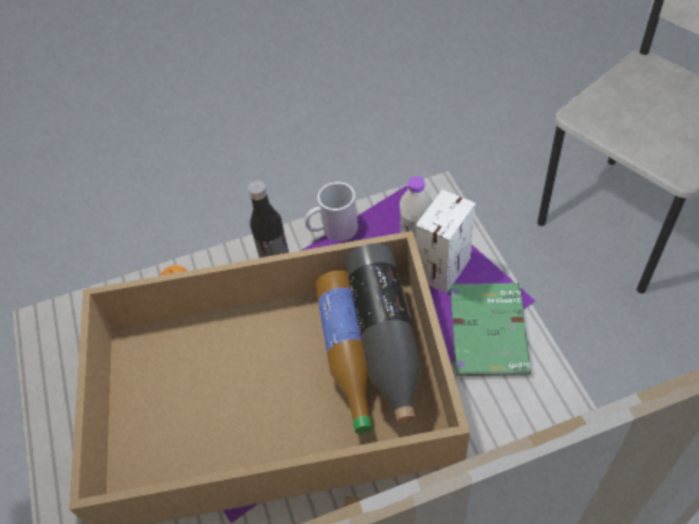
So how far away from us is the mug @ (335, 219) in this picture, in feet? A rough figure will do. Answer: around 5 feet
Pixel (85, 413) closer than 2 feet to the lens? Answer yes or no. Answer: no
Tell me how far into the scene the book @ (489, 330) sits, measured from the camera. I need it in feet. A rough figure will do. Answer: around 4 feet
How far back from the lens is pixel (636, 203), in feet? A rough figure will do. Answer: around 8 feet
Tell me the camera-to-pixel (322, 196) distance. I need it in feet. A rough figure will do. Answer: around 5 feet
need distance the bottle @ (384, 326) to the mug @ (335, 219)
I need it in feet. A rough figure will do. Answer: around 1 foot
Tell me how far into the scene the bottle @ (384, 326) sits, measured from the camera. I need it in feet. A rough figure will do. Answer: around 4 feet
